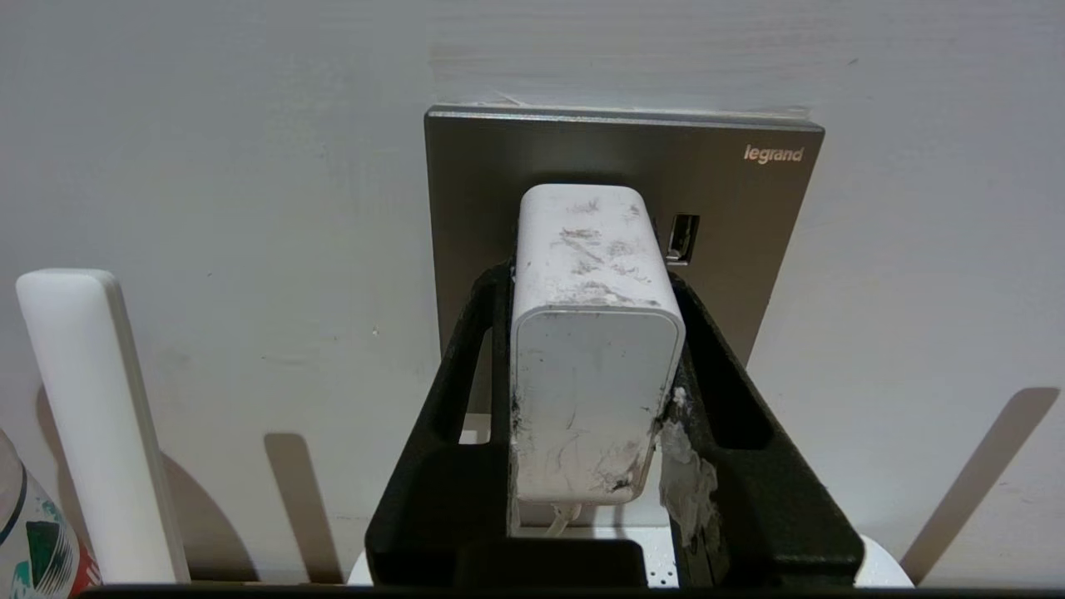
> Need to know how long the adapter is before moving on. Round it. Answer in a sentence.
The maximum extent of the adapter is roughly 7 cm.
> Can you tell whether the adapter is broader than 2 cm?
yes
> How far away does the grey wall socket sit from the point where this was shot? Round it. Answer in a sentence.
The grey wall socket has a depth from the camera of 12 cm.
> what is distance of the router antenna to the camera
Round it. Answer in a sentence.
In camera coordinates, the router antenna has a depth of 9 cm.
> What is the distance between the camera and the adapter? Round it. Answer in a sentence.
The adapter is at a depth of 10 cm.
